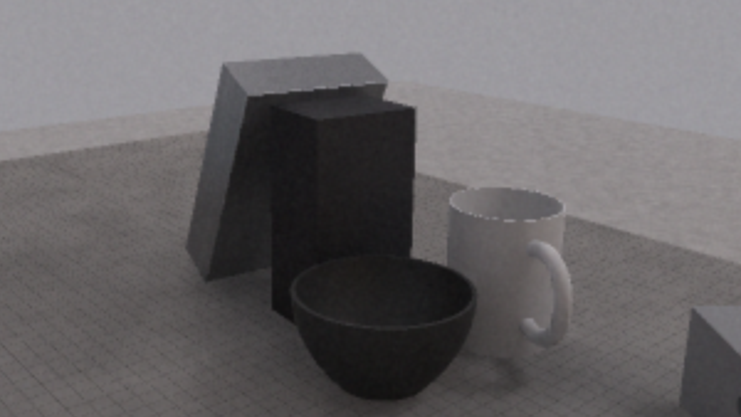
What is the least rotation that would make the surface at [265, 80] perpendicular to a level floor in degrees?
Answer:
64 deg.
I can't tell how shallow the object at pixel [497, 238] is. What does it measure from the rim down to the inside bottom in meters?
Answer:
0.082 meters.
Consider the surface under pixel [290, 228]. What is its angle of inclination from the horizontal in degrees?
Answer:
90 deg.
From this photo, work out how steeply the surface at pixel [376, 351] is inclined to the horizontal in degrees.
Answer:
78 deg.
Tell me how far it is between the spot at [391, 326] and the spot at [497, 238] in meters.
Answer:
0.087 meters.
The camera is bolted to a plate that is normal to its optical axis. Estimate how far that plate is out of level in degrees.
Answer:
72 deg.
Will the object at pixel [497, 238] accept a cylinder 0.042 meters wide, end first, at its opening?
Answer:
Yes.
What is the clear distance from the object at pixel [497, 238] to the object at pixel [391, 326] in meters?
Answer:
0.009 meters.
